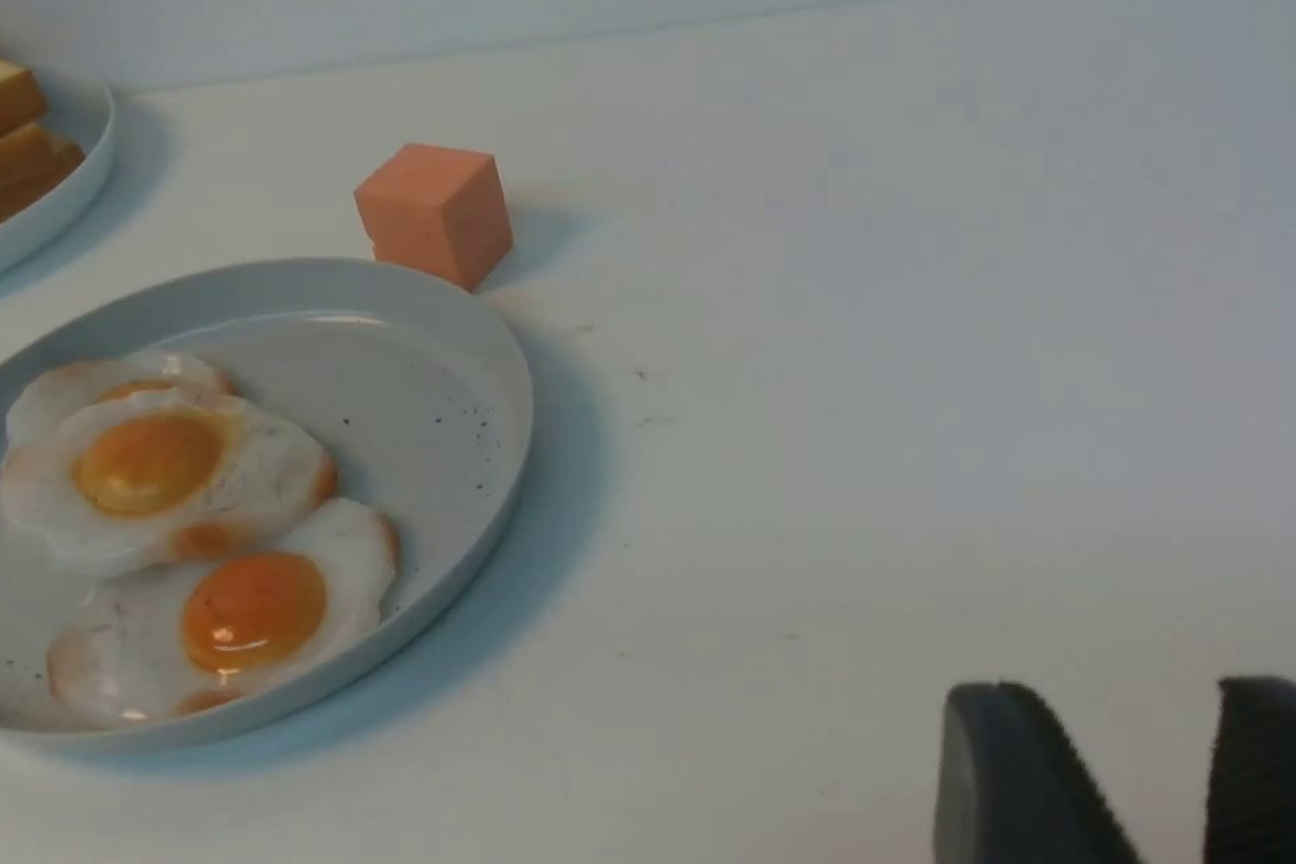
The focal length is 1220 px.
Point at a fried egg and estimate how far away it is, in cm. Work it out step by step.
Position in the image: (159, 470)
Edge pixels: (1, 505), (322, 448)
Span in the image = √((322 - 1)² + (505 - 448)²) = 326 px
Physical span ≈ 9.4 cm
Distance from the camera = focal length · physical span / span in the image = 1220 · 9.4 / 326 = 35.2 cm
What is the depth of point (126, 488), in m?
0.362
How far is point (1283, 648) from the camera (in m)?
0.302
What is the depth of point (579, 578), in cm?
34.2
